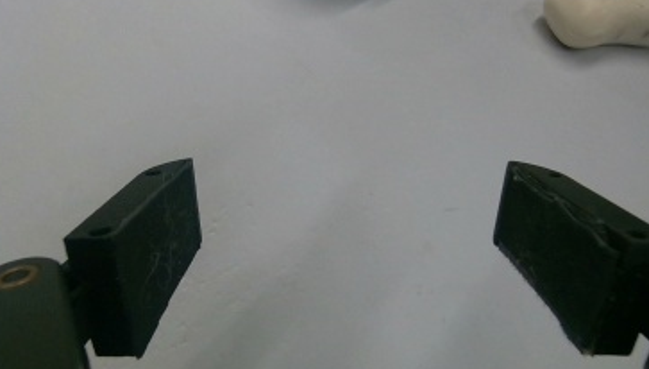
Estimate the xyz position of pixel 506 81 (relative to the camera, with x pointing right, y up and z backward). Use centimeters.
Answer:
(11.0, 6.2, -23.5)

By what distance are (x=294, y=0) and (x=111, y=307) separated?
23.3 cm

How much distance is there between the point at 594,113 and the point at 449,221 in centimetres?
12.8

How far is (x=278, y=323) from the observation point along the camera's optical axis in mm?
144

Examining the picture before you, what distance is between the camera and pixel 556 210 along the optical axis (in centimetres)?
8.0

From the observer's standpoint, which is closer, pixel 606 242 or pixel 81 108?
pixel 606 242

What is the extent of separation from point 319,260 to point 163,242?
0.084 metres

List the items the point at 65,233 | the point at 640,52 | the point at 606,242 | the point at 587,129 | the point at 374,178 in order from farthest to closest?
the point at 640,52, the point at 587,129, the point at 374,178, the point at 65,233, the point at 606,242

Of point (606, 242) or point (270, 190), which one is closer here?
point (606, 242)

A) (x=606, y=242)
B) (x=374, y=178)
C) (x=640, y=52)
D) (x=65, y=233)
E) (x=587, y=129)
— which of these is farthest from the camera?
(x=640, y=52)

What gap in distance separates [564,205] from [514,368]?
96 millimetres

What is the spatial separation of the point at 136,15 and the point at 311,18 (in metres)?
0.105

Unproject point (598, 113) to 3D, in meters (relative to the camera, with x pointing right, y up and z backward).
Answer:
(0.162, 0.042, -0.228)

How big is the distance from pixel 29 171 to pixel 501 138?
0.747ft

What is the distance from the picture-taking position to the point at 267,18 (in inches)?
9.48

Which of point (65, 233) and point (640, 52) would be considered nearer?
point (65, 233)

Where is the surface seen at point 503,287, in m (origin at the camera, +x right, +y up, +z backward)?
(0.076, -0.044, -0.163)

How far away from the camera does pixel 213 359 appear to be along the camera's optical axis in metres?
0.134

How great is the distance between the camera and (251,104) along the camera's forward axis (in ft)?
0.659

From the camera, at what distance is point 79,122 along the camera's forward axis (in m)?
0.182

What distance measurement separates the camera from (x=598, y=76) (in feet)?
0.813

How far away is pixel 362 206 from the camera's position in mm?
176

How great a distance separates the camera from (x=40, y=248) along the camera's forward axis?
0.148 metres
